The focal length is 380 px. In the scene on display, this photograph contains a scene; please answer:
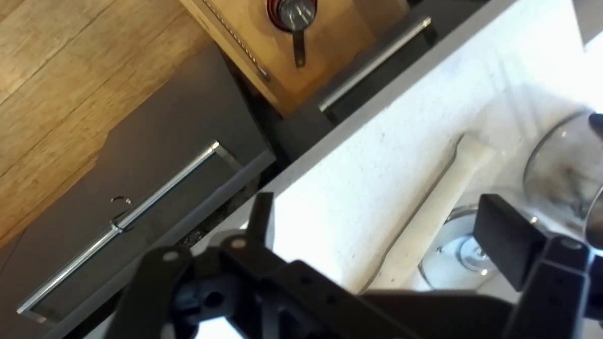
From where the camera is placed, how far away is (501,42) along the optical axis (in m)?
0.416

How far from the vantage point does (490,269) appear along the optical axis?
0.564 meters

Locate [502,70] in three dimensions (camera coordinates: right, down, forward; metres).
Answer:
(0.236, -0.117, 0.439)

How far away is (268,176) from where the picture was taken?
1.490 feet

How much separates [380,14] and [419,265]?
0.435 m

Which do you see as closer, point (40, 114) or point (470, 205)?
point (470, 205)

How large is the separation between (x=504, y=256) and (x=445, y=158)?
33.6 cm

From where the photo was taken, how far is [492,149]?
1.570 ft

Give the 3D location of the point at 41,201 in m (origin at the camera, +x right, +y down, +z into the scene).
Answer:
(-0.892, 0.109, 1.295)

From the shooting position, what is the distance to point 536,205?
0.574 metres

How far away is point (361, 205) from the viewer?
0.444 metres

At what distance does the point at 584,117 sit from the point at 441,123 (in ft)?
0.870

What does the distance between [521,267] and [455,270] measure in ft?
1.515

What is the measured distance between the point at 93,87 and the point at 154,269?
1.276m

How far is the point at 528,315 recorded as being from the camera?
0.254 ft

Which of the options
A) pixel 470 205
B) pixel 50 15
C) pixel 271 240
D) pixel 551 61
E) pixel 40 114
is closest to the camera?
pixel 271 240

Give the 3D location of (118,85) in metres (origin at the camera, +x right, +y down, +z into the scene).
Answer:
(-0.584, -0.268, 1.200)

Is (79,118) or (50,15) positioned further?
(79,118)

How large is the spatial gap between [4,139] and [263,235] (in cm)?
140.0

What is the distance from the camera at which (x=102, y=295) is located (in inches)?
17.33

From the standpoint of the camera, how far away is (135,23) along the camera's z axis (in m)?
1.135

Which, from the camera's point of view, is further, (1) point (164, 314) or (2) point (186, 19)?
(2) point (186, 19)

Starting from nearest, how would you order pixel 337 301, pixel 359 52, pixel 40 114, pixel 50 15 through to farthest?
pixel 337 301 → pixel 359 52 → pixel 50 15 → pixel 40 114
